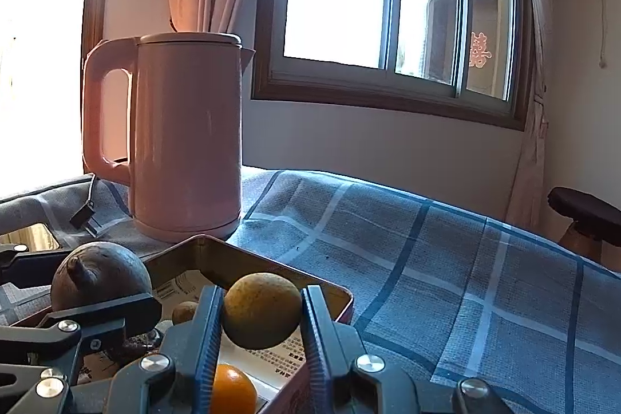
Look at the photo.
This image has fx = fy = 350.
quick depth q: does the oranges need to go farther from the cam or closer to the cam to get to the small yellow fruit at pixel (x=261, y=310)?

closer

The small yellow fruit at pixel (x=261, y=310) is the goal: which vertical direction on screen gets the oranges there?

up

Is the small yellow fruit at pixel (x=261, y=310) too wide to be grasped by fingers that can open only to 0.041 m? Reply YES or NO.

NO

